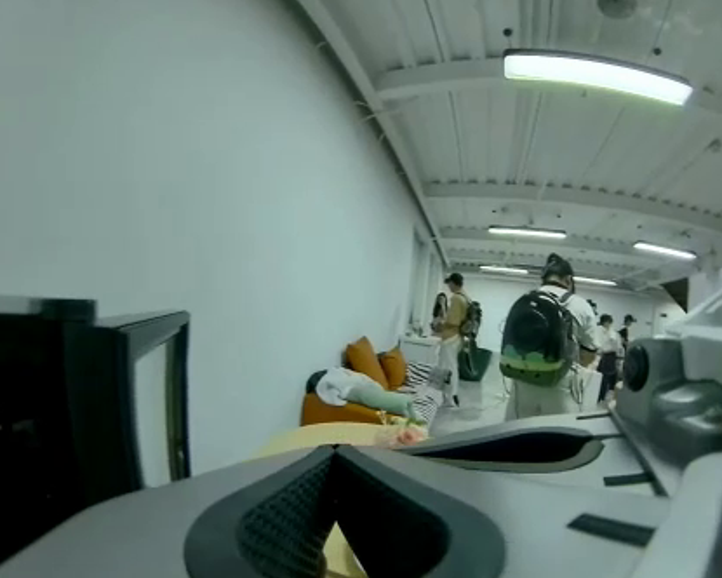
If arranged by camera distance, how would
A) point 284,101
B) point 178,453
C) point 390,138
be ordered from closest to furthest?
point 178,453
point 284,101
point 390,138

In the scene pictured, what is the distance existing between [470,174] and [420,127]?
1.041 m

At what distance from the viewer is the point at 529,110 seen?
188.9cm

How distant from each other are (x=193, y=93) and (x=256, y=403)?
4.329 ft

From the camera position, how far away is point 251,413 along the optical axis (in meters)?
1.087

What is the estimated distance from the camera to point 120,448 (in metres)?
0.116

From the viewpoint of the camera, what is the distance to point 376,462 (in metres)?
0.084

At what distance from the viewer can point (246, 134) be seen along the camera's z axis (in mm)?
965

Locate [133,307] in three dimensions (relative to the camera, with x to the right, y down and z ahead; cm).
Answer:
(-66.5, 4.0, 60.8)

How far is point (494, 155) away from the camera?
2.645 m

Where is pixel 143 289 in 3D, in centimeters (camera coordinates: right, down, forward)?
(-64.7, -1.1, 63.8)

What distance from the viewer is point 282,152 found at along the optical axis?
1189 mm

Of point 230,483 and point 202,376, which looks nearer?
point 230,483

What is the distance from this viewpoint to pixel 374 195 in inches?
91.89

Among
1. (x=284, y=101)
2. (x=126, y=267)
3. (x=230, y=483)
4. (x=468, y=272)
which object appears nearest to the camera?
(x=230, y=483)

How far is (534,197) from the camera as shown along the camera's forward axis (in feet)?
9.722

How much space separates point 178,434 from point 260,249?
85.0 cm

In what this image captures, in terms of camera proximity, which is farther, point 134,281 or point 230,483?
point 134,281

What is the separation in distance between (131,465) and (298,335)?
1.309 metres

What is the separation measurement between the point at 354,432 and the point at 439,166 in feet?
10.433

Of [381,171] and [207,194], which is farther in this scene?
[381,171]

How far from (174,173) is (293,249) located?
0.693 meters

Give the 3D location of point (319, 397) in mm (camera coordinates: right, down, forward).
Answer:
(-236, 634, 1437)
